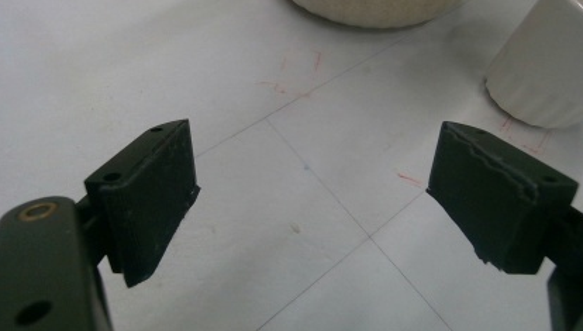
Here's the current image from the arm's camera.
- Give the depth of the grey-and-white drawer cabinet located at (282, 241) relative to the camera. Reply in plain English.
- I don't see a grey-and-white drawer cabinet.
